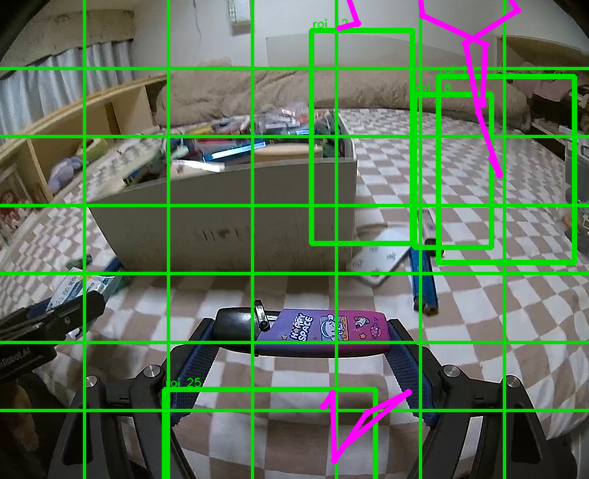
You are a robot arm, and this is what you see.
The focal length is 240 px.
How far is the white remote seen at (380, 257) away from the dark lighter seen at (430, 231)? 78 mm
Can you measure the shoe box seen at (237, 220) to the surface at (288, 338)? 137 mm
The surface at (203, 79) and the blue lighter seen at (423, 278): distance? 1206 mm
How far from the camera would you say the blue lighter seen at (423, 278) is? 197 mm
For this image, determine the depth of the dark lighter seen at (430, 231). 247 mm
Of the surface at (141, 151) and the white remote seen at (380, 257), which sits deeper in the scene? the surface at (141, 151)
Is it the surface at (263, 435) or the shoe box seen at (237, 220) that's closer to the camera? the surface at (263, 435)
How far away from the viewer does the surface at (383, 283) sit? 210 mm
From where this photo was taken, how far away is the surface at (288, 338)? 97 mm
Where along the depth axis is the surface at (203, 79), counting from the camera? 906 mm
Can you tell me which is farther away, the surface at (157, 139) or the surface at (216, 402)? the surface at (157, 139)
